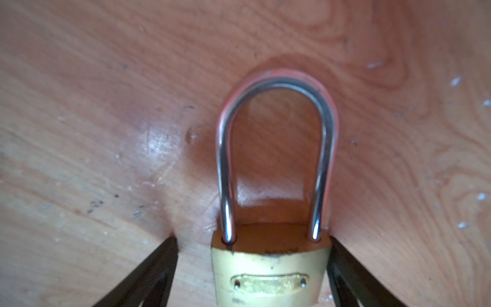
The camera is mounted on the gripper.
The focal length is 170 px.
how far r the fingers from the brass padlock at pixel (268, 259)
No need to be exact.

Distance is 0.02 m.

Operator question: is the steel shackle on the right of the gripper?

Yes.

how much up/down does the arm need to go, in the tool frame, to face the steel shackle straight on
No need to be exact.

Should be 0.08 m up.

